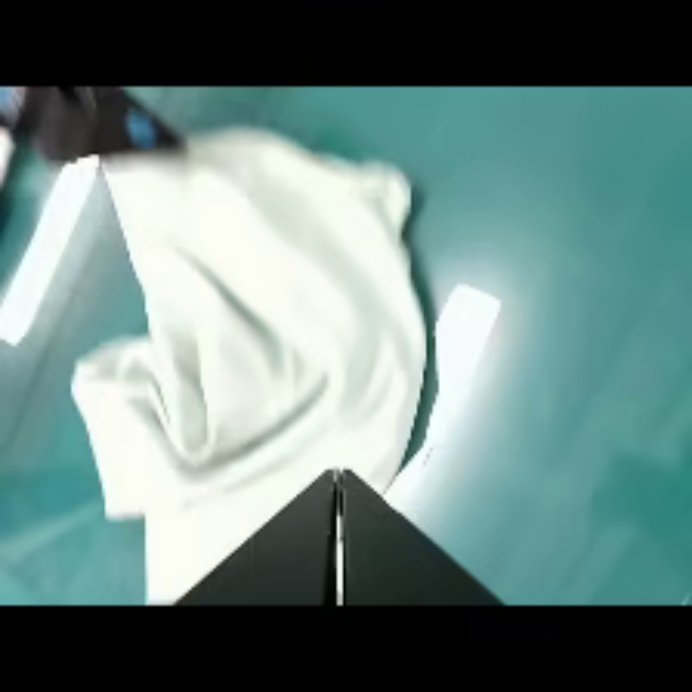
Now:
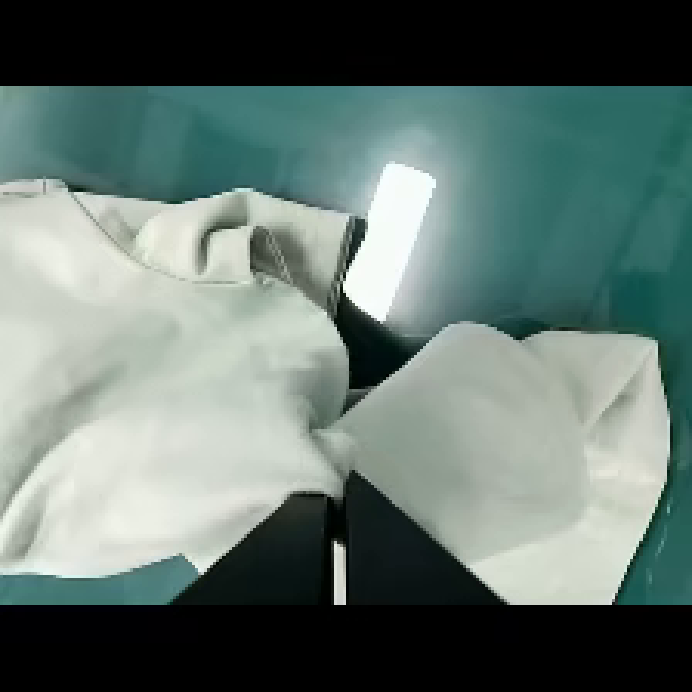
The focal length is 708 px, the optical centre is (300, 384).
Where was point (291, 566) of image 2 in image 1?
on the gripper
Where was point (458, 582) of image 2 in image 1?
on the gripper
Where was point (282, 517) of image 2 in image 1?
on the gripper
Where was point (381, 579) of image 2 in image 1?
on the gripper
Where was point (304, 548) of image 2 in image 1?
on the gripper
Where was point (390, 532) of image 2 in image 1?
on the gripper
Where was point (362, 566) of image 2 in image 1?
on the gripper
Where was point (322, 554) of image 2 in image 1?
on the gripper
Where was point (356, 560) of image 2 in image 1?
on the gripper
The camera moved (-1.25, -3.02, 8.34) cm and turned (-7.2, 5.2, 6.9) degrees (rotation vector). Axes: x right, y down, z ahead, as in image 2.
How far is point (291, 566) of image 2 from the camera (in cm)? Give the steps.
Same point in image 1: it moves with the camera, so can't triangulate
Depth by eye ≈ 11.6 cm
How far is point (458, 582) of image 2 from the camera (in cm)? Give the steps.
Same point in image 1: it moves with the camera, so can't triangulate
Depth by eye ≈ 11.2 cm
